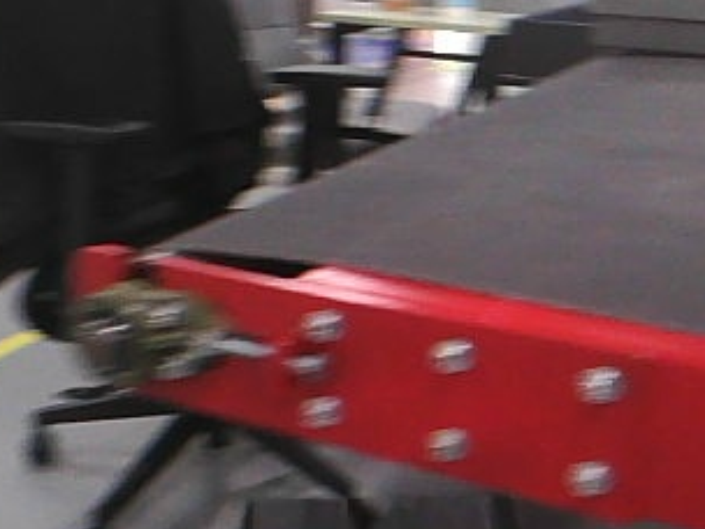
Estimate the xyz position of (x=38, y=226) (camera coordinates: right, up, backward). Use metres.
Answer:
(-0.488, 0.059, -1.787)

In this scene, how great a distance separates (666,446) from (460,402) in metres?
0.110

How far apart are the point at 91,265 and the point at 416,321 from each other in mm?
195

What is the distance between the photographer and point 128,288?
676mm

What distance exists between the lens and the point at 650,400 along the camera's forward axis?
57.7 centimetres

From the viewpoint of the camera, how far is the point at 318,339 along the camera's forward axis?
656 mm

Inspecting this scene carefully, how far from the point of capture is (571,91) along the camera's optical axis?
1115 mm

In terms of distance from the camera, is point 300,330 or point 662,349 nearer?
point 662,349

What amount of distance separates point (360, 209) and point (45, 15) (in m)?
1.138

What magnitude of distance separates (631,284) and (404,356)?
14.2cm

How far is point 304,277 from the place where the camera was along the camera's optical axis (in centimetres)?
67.9

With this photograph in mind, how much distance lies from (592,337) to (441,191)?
272mm

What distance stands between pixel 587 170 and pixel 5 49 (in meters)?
1.185

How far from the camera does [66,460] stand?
7.495 ft

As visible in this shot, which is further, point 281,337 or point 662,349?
point 281,337

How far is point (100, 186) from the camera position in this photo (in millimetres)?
1791

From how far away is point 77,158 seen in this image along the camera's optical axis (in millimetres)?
1749

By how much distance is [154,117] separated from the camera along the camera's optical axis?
1839 millimetres

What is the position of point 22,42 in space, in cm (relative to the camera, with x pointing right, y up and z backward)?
(-51.2, 34.4, -177.9)

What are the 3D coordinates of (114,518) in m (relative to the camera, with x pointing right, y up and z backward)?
(-0.406, -0.436, -1.974)
